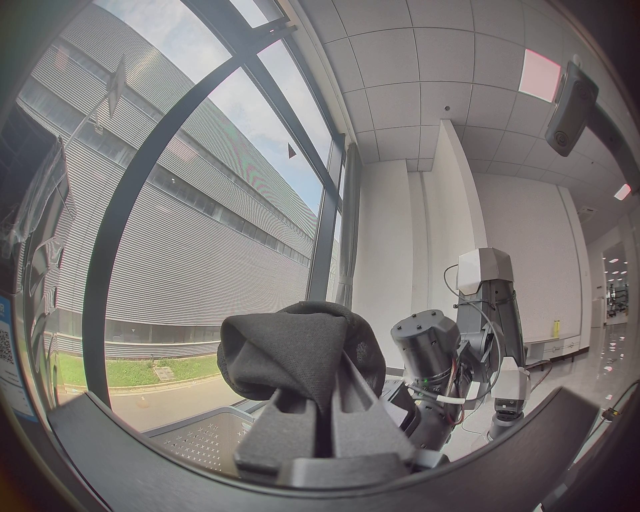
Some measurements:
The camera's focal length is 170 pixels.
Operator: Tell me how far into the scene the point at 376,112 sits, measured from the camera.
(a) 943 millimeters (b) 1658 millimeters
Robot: b
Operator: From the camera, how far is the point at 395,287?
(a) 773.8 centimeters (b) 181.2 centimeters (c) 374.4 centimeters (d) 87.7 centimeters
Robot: b
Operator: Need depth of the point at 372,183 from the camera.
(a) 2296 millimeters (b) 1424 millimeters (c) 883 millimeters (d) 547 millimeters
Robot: a
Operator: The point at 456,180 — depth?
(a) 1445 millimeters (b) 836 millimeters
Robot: a
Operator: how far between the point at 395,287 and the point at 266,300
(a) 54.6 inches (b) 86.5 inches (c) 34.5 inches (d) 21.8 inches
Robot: a
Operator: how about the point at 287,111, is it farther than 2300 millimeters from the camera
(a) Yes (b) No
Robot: b
